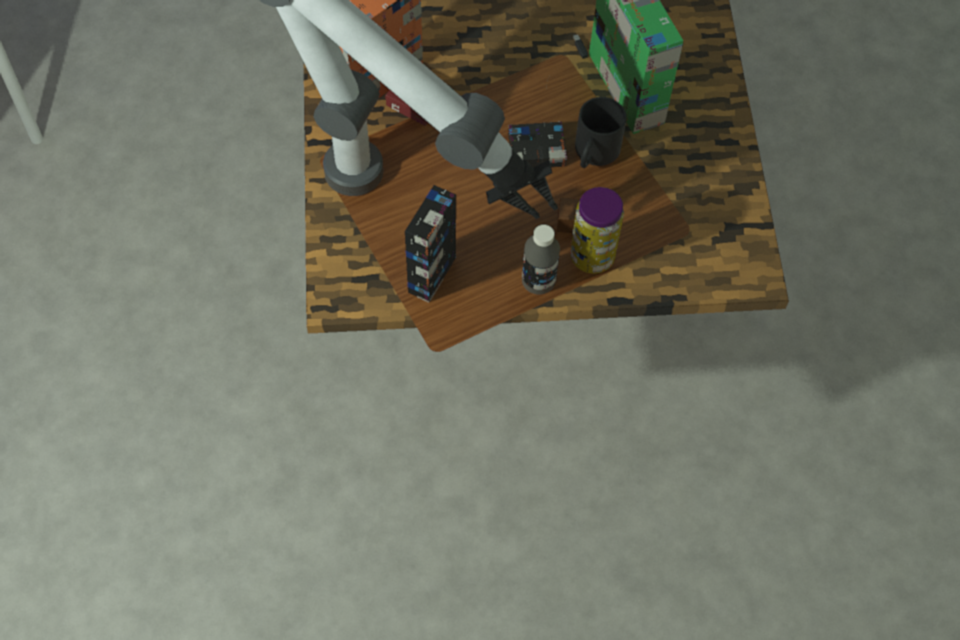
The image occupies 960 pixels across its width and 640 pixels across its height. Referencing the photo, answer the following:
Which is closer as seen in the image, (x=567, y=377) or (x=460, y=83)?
(x=460, y=83)

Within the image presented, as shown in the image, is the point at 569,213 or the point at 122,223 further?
the point at 122,223

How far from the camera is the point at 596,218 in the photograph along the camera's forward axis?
209.6cm

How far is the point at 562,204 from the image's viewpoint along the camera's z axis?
223.7 cm

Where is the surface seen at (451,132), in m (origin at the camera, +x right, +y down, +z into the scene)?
(-0.040, -0.263, 1.953)

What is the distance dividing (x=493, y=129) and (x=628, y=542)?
3.953 ft

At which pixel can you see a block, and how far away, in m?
[567,214], 2.228 m

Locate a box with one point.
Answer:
[636, 57]

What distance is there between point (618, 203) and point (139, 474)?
1.34 m

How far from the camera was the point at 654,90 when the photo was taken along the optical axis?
226.5 centimetres

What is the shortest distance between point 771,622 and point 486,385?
779mm

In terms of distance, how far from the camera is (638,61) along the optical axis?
7.288ft

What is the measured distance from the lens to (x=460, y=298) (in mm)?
2199

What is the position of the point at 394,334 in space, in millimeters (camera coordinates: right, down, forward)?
(-191, 32, 3110)

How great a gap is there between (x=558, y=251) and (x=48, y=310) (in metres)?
1.48

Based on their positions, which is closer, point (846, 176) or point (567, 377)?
point (567, 377)

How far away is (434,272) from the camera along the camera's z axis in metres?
2.15

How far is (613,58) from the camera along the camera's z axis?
2.33 meters

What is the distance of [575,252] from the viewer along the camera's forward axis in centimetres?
219.6
